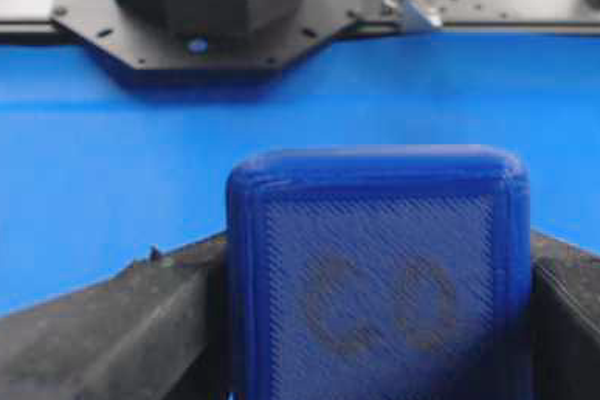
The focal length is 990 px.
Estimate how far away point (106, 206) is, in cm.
53.5
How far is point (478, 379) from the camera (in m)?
0.138
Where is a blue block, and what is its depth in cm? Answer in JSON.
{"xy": [379, 261], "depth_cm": 13.7}
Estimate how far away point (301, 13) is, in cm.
63.3
